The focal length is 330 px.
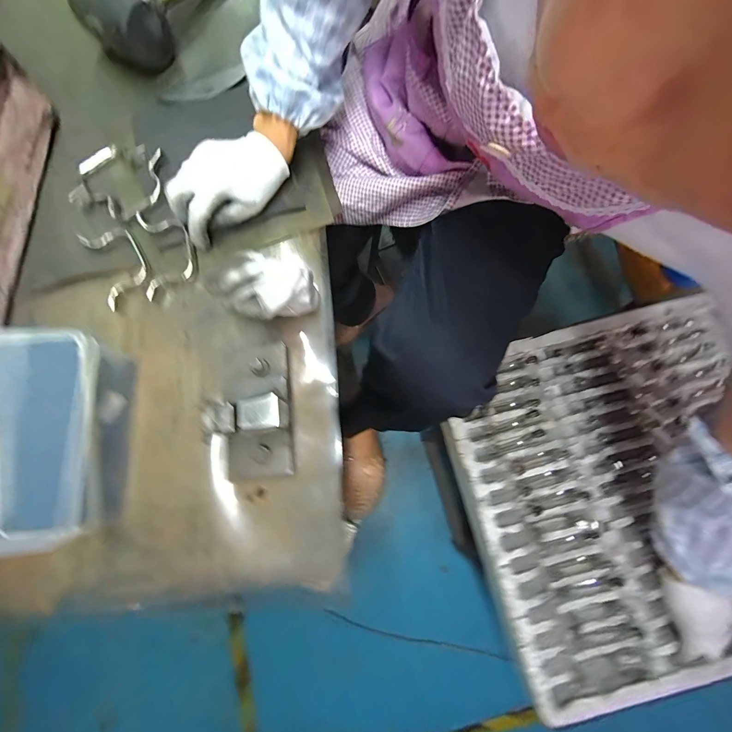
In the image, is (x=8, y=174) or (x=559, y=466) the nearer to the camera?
(x=8, y=174)

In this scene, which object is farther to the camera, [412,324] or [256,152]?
[256,152]

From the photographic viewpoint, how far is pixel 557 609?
0.516 metres

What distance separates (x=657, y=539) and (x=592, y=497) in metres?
0.088

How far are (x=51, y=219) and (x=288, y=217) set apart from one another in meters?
0.297

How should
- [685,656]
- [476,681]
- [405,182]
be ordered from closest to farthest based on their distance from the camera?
[405,182]
[685,656]
[476,681]

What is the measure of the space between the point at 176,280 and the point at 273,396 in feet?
0.691

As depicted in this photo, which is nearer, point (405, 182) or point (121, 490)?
point (121, 490)

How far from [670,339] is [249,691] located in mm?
1525

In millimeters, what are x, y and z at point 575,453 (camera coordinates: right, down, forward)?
(347, 144, 549)

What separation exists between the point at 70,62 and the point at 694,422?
0.934 metres

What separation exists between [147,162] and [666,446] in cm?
87.8

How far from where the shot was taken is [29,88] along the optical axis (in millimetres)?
396

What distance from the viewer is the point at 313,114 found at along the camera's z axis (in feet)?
1.166

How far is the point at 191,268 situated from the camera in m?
0.370

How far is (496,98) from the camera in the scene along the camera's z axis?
211 mm

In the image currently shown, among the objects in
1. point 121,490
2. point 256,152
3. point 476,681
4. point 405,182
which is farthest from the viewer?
point 476,681

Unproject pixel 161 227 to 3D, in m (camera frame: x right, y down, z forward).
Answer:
(-0.234, -0.158, 0.379)

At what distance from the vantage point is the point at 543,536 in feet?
1.795

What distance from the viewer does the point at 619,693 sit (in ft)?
1.549

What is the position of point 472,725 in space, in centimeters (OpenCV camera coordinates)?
(30.1, 101.3, 93.3)

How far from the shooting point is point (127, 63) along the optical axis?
441mm

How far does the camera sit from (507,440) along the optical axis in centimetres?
59.3
